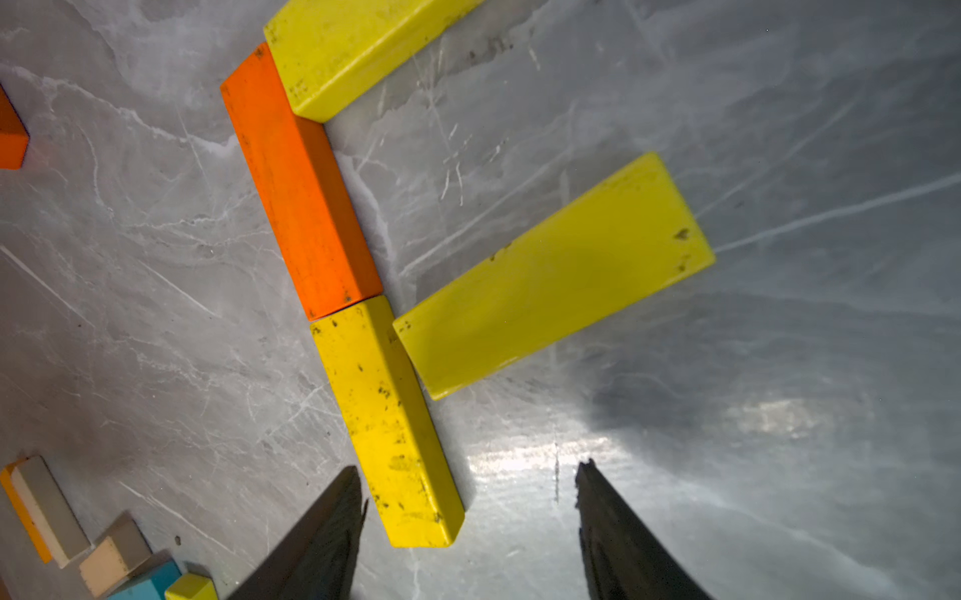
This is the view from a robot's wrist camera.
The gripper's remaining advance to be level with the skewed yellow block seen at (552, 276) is 2.2 cm.
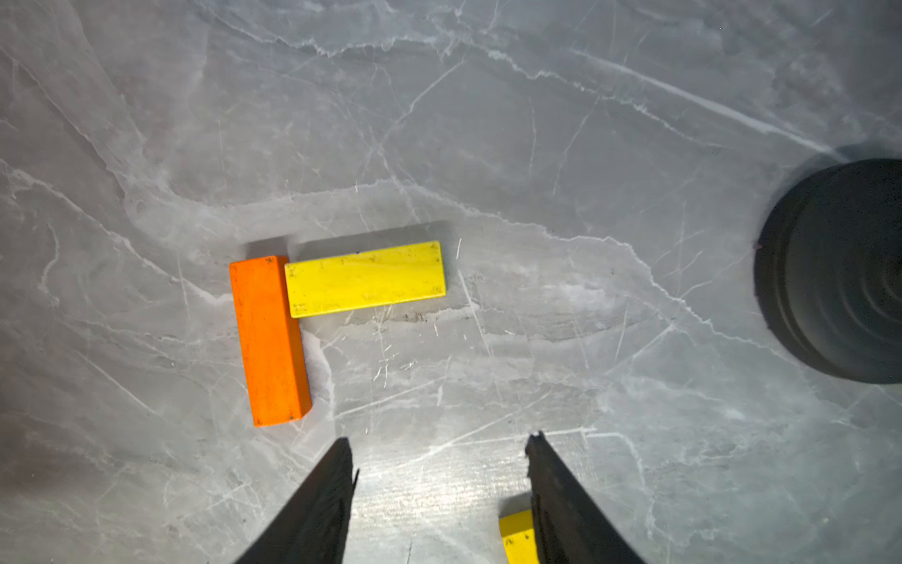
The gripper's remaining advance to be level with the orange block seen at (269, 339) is 8.3 cm.
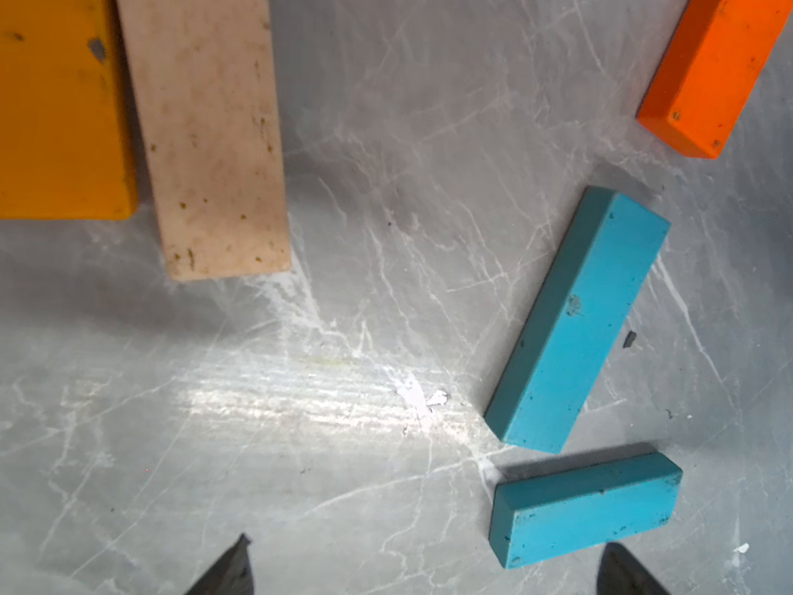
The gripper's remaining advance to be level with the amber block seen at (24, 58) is 3.8 cm.
